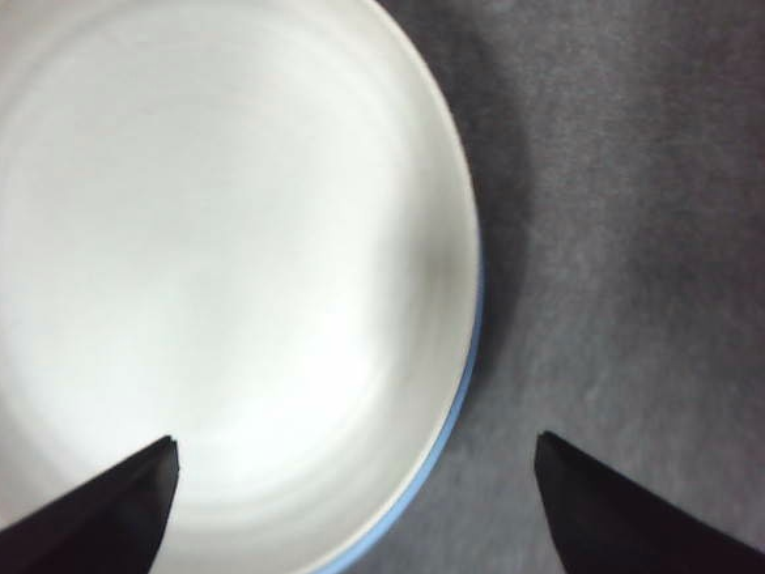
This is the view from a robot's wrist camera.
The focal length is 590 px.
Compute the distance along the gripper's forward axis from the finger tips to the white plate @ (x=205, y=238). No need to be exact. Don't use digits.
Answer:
Ten centimetres
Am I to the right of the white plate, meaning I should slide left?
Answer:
Yes
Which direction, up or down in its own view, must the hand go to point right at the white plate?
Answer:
Up
